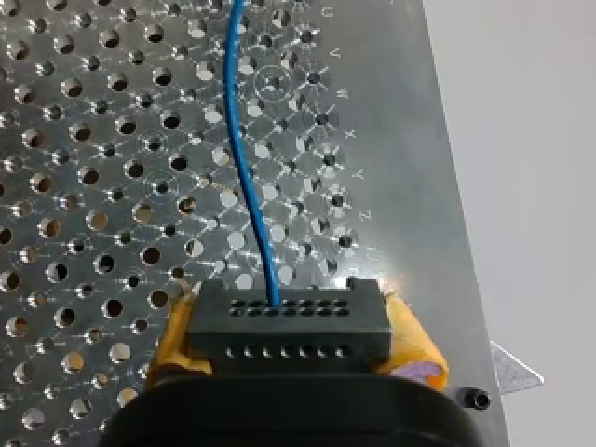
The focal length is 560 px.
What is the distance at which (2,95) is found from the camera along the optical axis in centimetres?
24.6

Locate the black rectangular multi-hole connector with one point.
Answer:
(289,315)

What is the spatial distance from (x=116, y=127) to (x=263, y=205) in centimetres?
7.5

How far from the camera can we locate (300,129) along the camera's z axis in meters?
0.269

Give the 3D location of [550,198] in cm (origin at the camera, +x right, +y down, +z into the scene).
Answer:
(13.3, -1.3, 30.2)

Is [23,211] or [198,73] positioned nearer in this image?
[23,211]

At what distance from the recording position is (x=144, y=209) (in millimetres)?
254

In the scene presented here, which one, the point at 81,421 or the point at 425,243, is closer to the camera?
the point at 81,421

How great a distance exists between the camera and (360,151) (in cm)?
27.4

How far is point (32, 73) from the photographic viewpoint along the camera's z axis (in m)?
0.249

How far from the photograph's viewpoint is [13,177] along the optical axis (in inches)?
9.58

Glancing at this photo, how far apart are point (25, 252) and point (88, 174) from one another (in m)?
0.044

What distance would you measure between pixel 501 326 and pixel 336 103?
0.144 m

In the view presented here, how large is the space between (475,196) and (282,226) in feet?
0.341

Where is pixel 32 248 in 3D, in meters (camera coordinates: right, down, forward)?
(-0.116, 0.011, 0.242)

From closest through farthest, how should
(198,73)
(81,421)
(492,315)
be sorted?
(81,421) → (198,73) → (492,315)

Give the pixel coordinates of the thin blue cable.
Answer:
[246, 187]

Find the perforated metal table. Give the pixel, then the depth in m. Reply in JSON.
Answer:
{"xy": [21, 140], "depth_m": 0.245}

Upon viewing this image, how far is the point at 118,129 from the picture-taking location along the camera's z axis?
0.254m

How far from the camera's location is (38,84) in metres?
0.249
